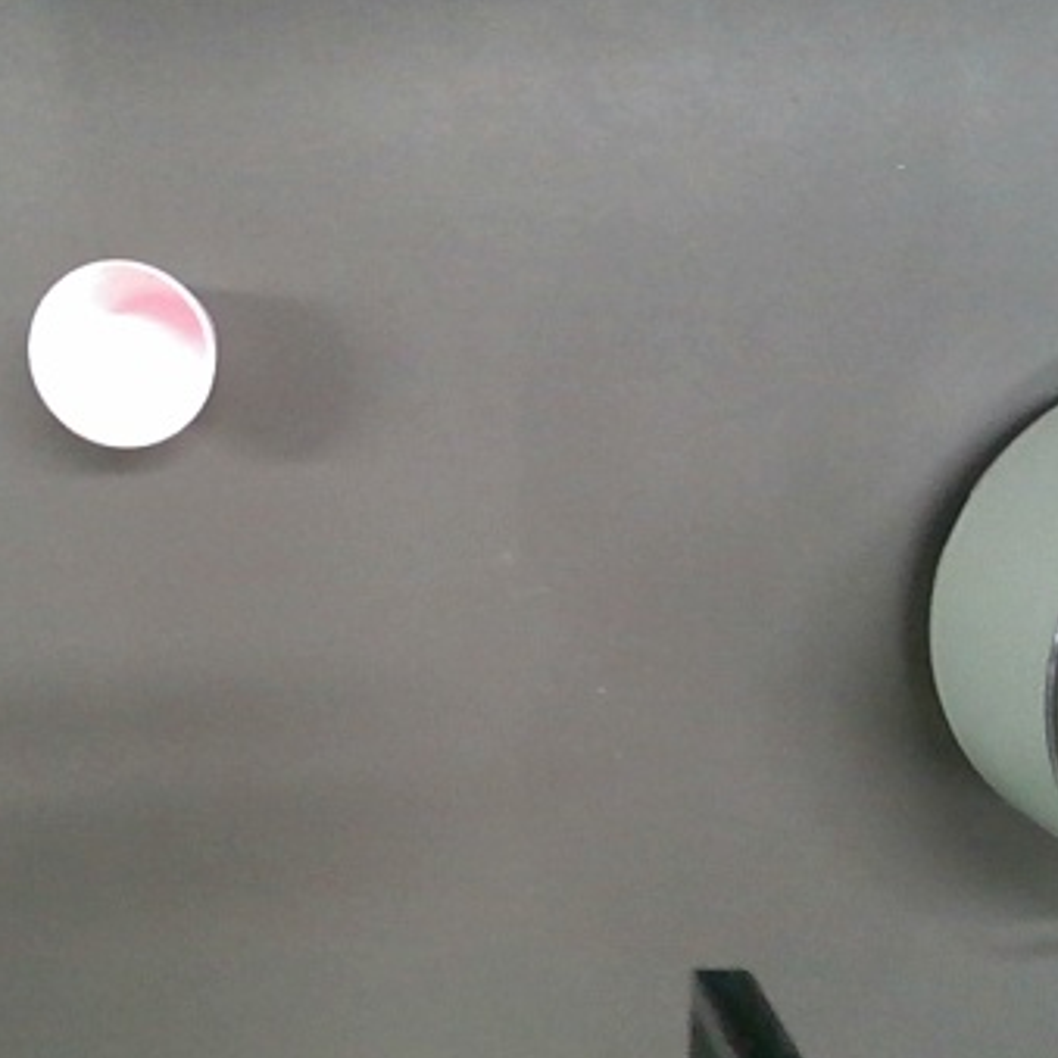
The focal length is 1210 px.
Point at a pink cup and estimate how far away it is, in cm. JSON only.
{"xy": [123, 354], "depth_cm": 54.8}
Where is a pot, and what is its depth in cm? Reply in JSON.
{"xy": [1012, 613], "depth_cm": 52.3}
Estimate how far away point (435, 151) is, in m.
0.563
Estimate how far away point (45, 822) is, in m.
0.636
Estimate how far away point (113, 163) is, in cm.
56.3
